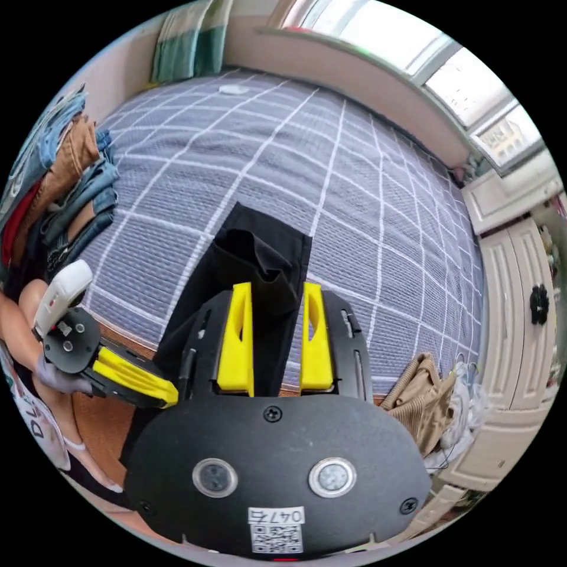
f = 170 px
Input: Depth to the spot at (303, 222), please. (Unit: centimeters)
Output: I'd estimate 30.6 centimeters.
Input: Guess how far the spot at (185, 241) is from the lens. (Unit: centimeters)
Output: Estimated at 24.3 centimeters.
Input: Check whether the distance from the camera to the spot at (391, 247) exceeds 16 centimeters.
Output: yes
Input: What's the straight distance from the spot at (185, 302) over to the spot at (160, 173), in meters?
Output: Somewhere around 0.291 meters.
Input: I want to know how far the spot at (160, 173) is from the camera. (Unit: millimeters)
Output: 245 millimeters from the camera.
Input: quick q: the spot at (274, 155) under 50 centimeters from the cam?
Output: yes
